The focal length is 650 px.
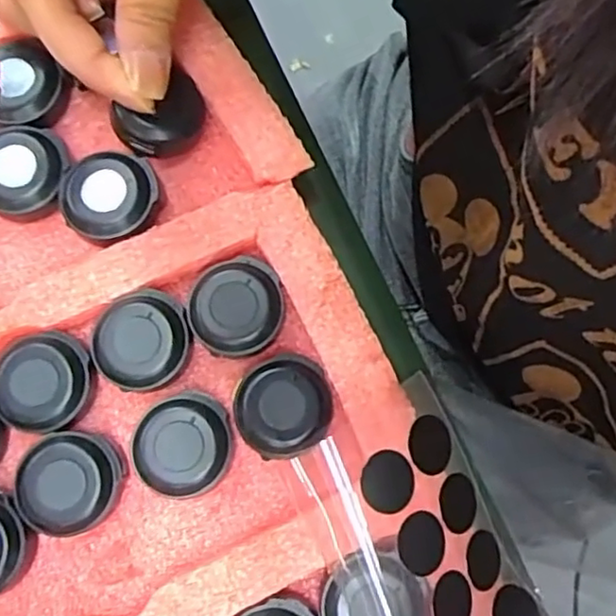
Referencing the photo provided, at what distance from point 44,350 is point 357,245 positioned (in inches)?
4.30

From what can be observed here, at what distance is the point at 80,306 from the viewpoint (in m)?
0.20

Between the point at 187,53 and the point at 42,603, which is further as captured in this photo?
the point at 187,53

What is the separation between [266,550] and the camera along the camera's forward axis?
185mm

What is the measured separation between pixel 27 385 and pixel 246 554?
0.08 m

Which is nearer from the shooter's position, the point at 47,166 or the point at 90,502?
the point at 90,502

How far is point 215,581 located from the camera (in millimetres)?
183

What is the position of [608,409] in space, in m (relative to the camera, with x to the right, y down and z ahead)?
(0.107, 0.036, 0.233)

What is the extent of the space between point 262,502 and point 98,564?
0.05 m

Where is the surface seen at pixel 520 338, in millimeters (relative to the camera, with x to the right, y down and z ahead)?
(80, 12, 246)

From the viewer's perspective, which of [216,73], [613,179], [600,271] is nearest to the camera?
[613,179]

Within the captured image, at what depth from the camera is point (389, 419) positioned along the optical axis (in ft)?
0.63

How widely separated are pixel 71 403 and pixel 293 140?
10.6 cm

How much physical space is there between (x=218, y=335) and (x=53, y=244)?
0.216 ft

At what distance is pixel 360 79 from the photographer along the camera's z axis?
0.43 metres

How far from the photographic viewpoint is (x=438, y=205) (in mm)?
279

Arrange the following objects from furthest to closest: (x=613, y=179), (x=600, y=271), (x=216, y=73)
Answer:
(x=216, y=73) → (x=600, y=271) → (x=613, y=179)

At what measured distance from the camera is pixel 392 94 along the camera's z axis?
0.40 meters

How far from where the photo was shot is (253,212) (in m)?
0.20

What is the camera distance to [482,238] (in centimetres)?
25.8

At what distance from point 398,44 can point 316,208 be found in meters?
0.23

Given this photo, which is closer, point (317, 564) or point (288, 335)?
point (317, 564)

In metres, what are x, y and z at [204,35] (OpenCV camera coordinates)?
(-0.034, -0.090, 0.216)
